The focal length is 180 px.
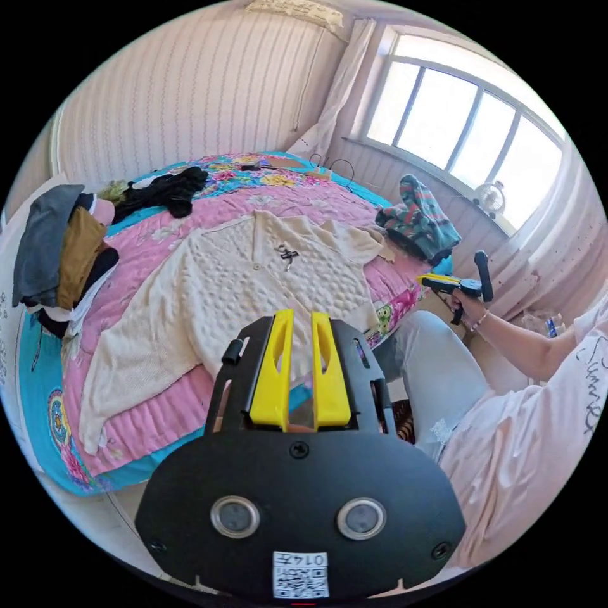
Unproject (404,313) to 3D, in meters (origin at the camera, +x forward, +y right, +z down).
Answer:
(0.670, 0.402, 0.013)

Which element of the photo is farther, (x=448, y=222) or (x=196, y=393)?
(x=448, y=222)

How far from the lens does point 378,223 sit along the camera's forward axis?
0.853 metres

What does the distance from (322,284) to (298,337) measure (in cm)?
19.7

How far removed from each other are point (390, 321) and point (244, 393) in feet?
2.102

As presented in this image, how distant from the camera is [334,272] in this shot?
1.905 feet

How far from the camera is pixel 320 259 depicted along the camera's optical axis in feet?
1.982

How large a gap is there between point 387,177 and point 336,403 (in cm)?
230.9

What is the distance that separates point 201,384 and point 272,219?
0.652 metres

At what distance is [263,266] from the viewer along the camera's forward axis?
545 millimetres

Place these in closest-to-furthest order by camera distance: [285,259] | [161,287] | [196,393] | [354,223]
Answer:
[196,393] → [161,287] → [285,259] → [354,223]

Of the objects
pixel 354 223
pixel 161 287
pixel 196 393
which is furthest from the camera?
pixel 354 223

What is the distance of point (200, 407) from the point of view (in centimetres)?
31.5

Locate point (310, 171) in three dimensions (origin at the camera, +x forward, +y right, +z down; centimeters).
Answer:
(127.8, 3.0, -121.4)

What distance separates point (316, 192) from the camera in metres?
1.021

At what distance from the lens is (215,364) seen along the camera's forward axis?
1.091 ft

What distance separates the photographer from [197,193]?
81.8cm

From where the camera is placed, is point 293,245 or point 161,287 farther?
point 293,245

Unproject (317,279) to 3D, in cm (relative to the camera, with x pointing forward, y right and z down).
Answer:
(55.4, 3.5, -9.7)

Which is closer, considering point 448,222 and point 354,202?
point 448,222

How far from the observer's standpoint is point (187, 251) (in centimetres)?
53.0

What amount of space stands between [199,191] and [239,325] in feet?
3.305

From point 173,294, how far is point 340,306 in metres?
0.485
